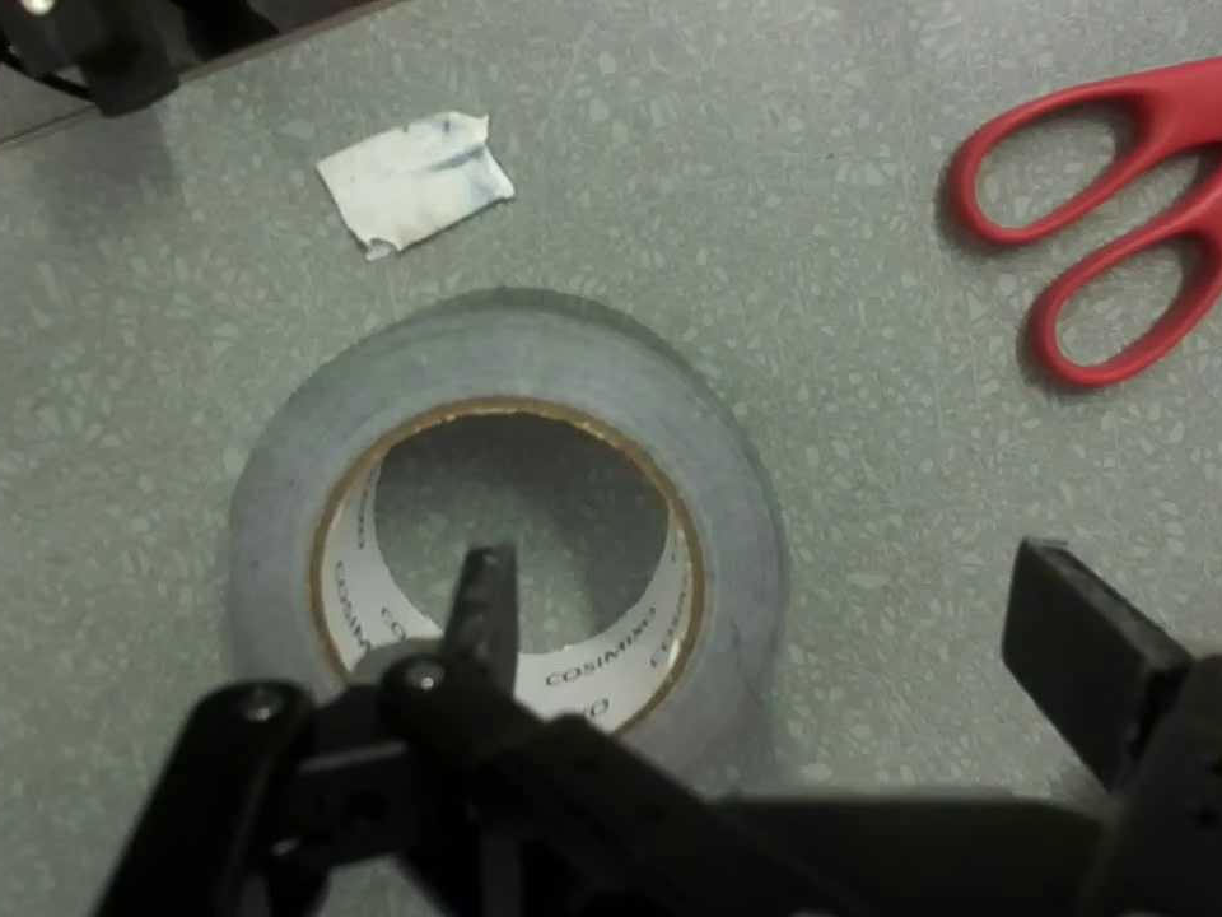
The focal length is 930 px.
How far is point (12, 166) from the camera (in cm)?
22.2
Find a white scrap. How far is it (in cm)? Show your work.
Location: (415, 185)
Opposite edges: (340, 214), (487, 145)
Apparent span = √((487 - 340)² + (214 - 145)²) = 162 px
True span ≈ 3.9 cm
Distance = focal length × true span / apparent span = 930 × 3.9 / 162 = 22.4 cm
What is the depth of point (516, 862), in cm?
9.7
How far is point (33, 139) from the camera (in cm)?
22.0
